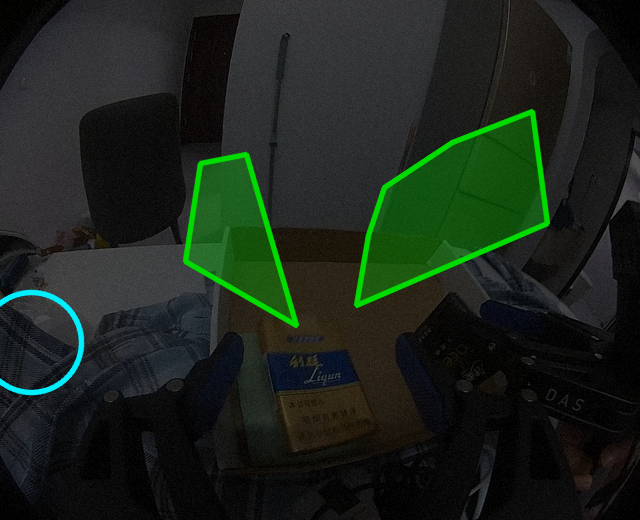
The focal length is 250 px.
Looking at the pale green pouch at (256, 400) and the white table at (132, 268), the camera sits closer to the pale green pouch.
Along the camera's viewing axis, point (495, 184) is 76 cm out.
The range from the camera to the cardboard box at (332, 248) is 24 cm.
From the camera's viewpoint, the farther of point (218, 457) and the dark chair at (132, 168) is the dark chair at (132, 168).
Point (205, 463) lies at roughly 10 cm from the camera.
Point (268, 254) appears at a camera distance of 23 cm.
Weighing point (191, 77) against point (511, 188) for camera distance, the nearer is point (511, 188).
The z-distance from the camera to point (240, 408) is 13 cm.
